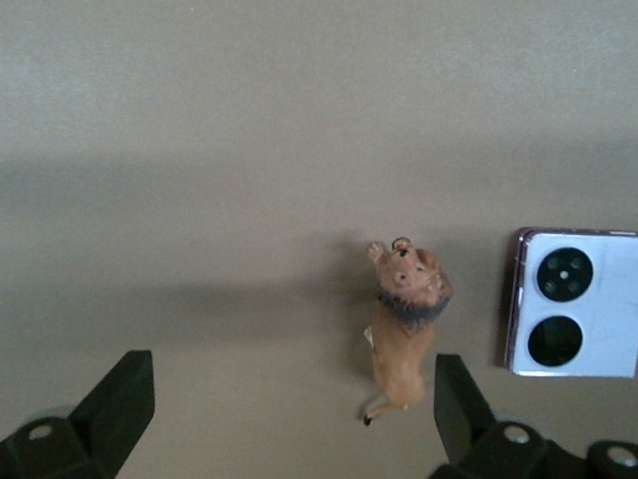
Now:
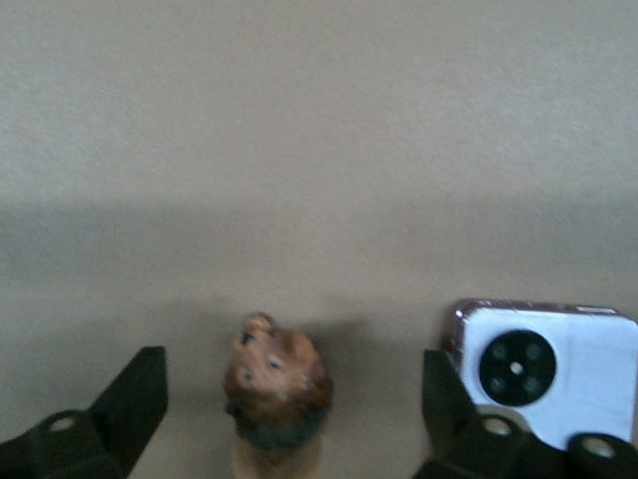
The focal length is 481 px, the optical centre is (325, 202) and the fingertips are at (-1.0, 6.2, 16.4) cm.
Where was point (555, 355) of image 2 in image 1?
[592, 265]
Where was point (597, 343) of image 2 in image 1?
[623, 256]
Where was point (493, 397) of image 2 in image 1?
[547, 295]
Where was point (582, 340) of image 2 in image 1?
[612, 254]
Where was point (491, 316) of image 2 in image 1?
[546, 238]
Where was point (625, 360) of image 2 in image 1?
out of view
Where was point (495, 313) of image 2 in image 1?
[549, 236]
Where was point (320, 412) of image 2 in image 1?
[446, 300]
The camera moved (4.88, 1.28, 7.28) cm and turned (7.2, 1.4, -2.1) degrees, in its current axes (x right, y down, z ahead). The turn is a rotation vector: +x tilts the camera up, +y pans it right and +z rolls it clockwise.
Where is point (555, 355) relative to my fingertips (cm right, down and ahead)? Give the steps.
In image 1: (592, 265)
Lens distortion: small
Without the rotation = (592, 265) rotated by (-7.2, -1.4, 2.1) degrees = (580, 336)
Shift in x = 580 - 555 = 25 px
Pixels from centre = 580 - 325 = 255 px
Depth = (focal length * move right - pixels from centre * move ahead) / shift = (481 * 4.88 - 255 * 7.28) / 25 = (2347.28 - 1856.4) / 25 = 490.88 / 25 = 19.6 cm
Right of the camera = (x - centre x) * depth / focal length = (555 - 325) * 19.6 / 481 = 9.4 cm
Down from the camera = (y - centre y) * depth / focal length = (355 - 202) * 19.6 / 481 = 6.2 cm
Offset = (right, down, depth) - fingertips = (9.4, 6.2, 19.6) - (-1.0, 6.2, 16.4) = (10.4, 0.0, 3.2) cm
Would closing now pinch that exact spot? no
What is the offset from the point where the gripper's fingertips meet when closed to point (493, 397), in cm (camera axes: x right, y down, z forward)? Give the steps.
In image 1: (547, 295)
Lens distortion: small
Without the rotation = (547, 295) rotated by (-7.2, -1.4, 2.1) degrees = (535, 366)
Shift in x = 535 - 493 = 42 px
Pixels from centre = 535 - 325 = 210 px
Depth = (focal length * move right - pixels from centre * move ahead) / shift = (481 * 4.88 - 210 * 7.28) / 42 = (2347.28 - 1528.8) / 42 = 818.48 / 42 = 19.5 cm
Right of the camera = (x - centre x) * depth / focal length = (493 - 325) * 19.5 / 481 = 6.8 cm
Down from the camera = (y - centre y) * depth / focal length = (397 - 202) * 19.5 / 481 = 7.9 cm
Offset = (right, down, depth) - fingertips = (6.8, 7.9, 19.5) - (-1.0, 6.2, 16.4) = (7.8, 1.7, 3.1) cm
Would closing now pinch that exact spot? no
